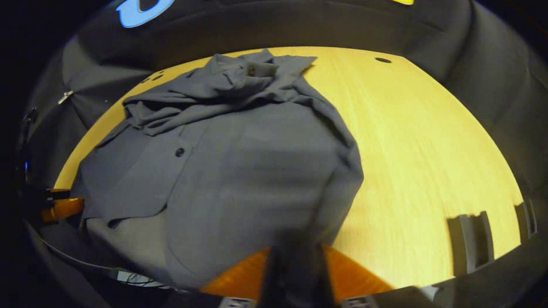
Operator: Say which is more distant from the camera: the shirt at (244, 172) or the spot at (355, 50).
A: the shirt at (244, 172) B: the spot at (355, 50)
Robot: B
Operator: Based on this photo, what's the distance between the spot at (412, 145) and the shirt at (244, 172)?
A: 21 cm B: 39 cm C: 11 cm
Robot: A
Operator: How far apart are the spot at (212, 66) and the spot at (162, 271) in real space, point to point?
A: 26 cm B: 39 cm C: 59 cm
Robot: C
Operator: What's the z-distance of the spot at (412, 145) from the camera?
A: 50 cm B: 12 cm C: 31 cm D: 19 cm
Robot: D
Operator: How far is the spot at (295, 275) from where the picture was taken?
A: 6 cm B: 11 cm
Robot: B
